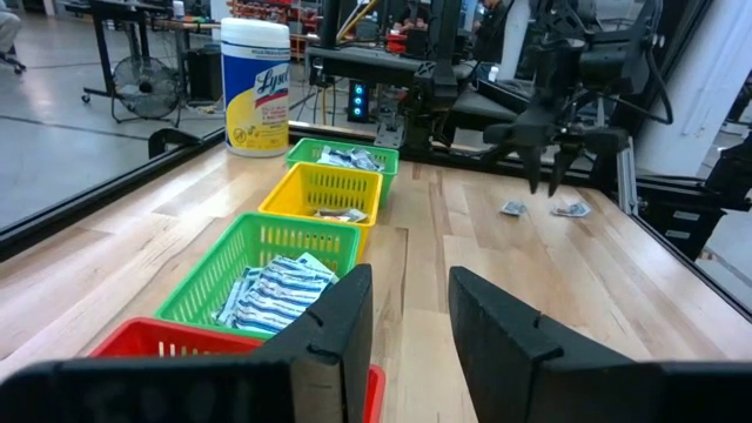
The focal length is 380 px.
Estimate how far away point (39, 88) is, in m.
3.245
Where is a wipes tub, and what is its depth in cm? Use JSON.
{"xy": [254, 39], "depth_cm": 57.6}
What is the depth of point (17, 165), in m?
2.110
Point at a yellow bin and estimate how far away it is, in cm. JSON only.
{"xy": [317, 187], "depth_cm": 51.4}
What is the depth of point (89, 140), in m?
2.498
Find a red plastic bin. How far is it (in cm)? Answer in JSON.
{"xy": [147, 336], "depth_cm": 22.8}
